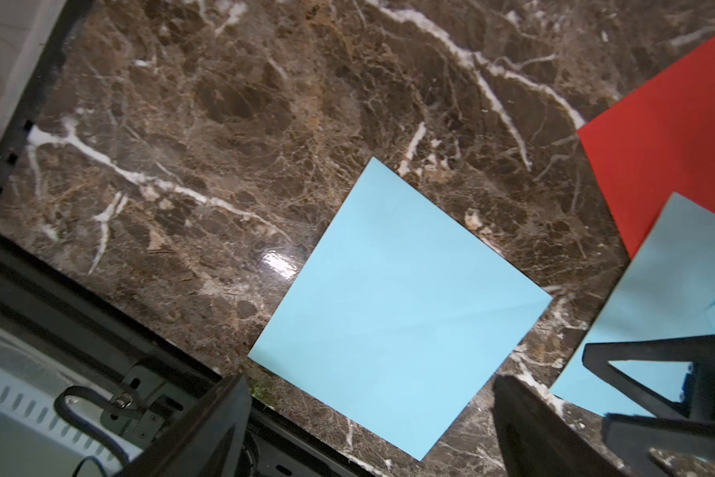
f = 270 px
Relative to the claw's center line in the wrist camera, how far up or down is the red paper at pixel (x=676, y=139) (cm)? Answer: up by 5.5
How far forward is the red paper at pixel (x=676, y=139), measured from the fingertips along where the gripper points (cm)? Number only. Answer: 15.3
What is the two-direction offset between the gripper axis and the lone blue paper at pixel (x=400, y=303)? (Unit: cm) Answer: right by 2.6 / down by 6.1
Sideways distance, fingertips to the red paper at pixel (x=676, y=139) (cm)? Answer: right by 23.6
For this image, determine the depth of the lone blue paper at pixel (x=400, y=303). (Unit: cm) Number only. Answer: 22.6
